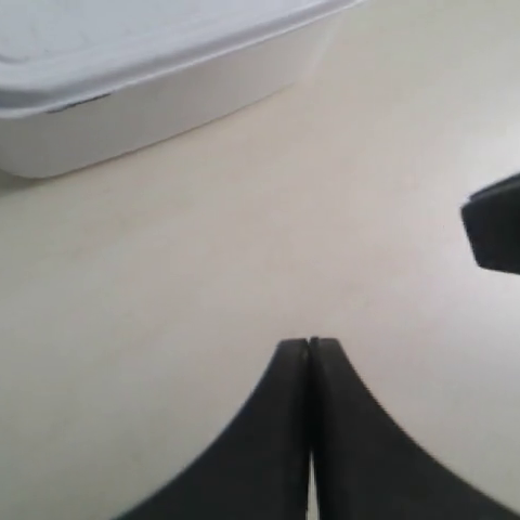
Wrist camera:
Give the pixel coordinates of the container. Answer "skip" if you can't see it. column 121, row 76
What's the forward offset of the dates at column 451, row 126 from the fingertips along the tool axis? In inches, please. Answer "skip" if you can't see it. skip
